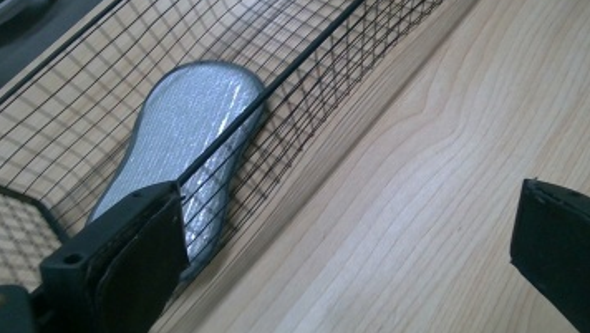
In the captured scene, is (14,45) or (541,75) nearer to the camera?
(541,75)

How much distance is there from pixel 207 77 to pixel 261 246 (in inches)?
5.10

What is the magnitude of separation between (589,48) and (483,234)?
0.147 meters

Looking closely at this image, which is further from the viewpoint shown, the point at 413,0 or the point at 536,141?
the point at 413,0

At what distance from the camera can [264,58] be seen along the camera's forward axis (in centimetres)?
29.4

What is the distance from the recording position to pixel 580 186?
0.191m

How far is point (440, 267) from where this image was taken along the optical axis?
192 millimetres

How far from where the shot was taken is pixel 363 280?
200 mm

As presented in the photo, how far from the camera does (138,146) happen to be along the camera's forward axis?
25.6cm

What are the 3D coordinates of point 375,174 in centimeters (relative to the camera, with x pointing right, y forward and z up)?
(5.1, 22.5, -0.5)

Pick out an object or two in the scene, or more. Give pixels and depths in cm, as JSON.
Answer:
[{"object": "insole", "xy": [181, 141], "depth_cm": 24.9}]

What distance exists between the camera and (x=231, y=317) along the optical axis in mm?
211

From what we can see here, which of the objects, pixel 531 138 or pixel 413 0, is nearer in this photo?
pixel 531 138

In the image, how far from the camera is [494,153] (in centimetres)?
21.2

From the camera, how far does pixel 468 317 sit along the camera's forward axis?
178 mm

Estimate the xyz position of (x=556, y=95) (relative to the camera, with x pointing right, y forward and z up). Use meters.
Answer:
(0.163, 0.218, 0.045)

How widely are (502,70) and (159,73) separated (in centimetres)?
26.8

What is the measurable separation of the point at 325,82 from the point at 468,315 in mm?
177
